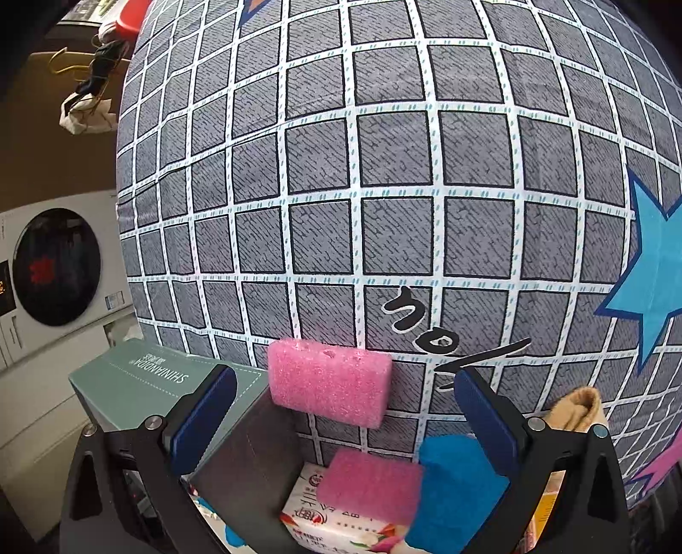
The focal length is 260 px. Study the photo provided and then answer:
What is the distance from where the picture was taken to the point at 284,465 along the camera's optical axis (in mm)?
159

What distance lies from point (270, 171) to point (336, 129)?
0.138 feet

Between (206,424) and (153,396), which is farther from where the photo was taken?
(153,396)

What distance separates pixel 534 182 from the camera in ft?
0.296

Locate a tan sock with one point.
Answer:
(576, 407)

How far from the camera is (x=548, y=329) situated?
0.106m

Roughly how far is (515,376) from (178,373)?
22.1 centimetres

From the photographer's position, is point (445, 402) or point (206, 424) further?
point (445, 402)

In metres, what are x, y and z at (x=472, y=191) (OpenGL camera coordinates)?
(0.058, 0.045, -0.102)

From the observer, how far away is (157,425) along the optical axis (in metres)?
0.061

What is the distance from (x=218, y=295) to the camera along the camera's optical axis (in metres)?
0.163

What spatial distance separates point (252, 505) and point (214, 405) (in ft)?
0.322

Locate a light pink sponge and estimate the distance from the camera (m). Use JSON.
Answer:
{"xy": [330, 394], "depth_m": 0.137}

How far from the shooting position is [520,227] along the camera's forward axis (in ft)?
0.324

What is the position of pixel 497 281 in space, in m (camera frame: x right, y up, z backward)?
(0.072, 0.005, -0.109)

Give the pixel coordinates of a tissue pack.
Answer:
[341,529]

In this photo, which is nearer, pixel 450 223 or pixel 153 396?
pixel 450 223

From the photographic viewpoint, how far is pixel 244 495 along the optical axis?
11.1cm

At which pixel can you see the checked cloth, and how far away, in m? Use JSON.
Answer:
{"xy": [384, 192], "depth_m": 0.114}

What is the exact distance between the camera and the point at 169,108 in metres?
0.133

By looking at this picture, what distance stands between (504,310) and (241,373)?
0.163 meters

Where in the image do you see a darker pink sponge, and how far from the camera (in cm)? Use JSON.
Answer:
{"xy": [371, 486], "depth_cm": 14.1}
